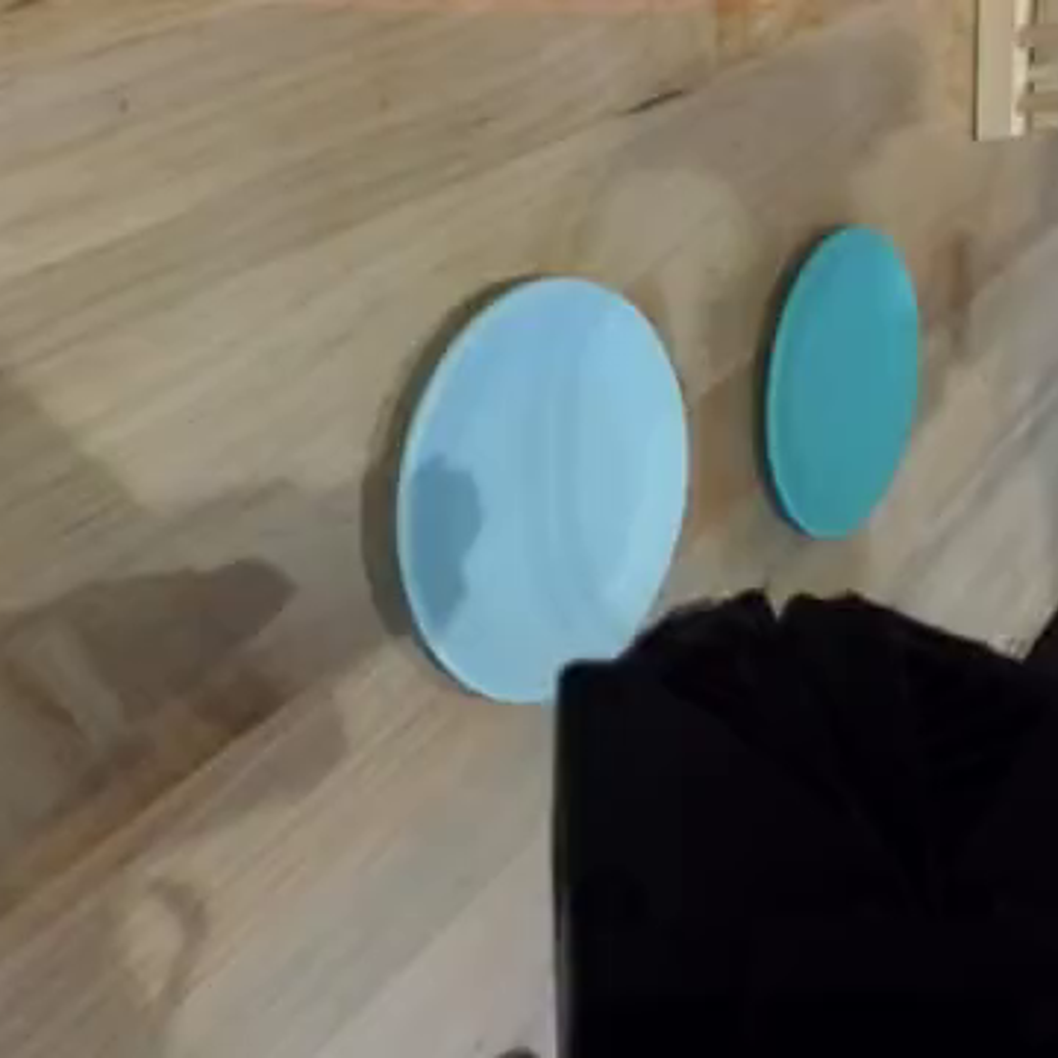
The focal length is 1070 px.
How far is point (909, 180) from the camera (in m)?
0.43
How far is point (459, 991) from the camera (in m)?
0.31
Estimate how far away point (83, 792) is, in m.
0.21
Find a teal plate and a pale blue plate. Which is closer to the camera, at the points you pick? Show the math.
Teal plate: at (841, 383), depth ~ 40.5 cm
Pale blue plate: at (542, 483), depth ~ 29.1 cm
Comparison: 29.1 < 40.5
Closer: pale blue plate
